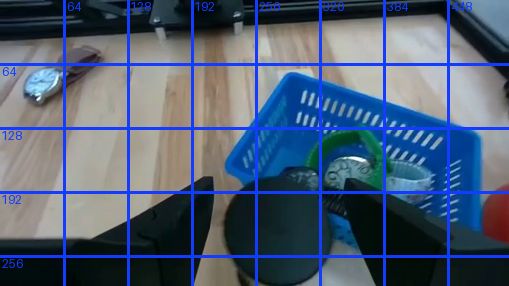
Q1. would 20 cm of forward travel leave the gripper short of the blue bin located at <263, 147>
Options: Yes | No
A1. No

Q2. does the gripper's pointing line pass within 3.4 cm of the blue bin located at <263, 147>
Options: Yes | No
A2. Yes

